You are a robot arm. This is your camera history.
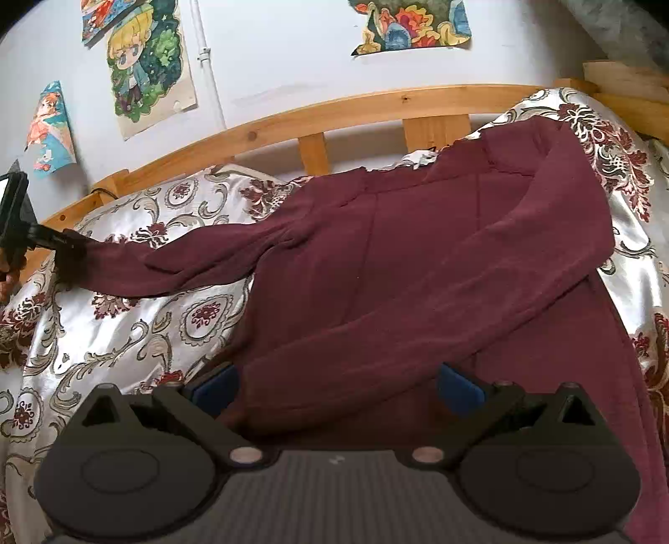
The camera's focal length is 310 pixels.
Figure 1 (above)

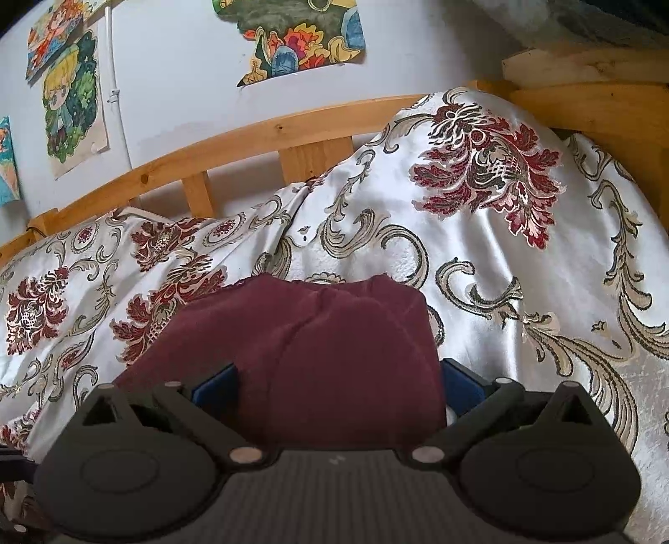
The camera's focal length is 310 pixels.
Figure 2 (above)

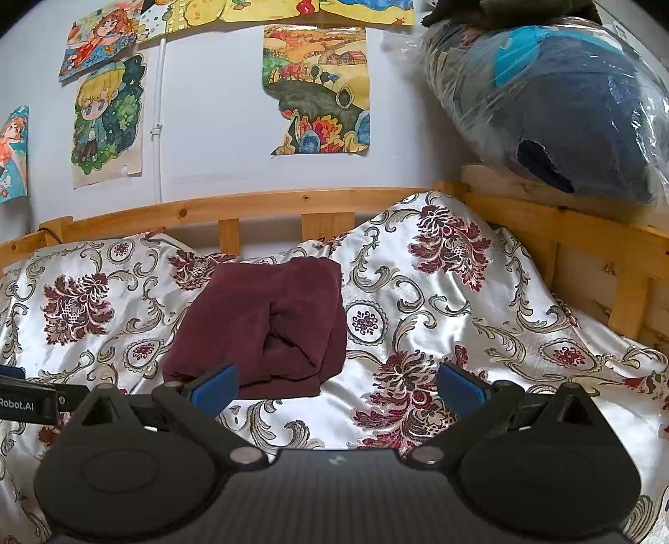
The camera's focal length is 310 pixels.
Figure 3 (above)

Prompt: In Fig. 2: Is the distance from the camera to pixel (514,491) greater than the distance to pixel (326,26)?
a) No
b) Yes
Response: a)

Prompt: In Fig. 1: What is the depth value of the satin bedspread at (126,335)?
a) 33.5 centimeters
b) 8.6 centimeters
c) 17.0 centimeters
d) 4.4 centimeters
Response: a)

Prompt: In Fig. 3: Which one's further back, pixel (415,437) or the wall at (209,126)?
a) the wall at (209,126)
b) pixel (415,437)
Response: a)

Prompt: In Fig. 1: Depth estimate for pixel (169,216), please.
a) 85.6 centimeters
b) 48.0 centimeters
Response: b)

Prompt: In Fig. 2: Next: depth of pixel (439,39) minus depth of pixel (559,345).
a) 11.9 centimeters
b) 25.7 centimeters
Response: b)

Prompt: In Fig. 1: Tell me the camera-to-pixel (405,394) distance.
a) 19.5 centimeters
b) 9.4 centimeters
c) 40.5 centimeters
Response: a)

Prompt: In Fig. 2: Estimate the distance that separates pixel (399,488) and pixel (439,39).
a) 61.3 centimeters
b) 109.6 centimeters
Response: a)

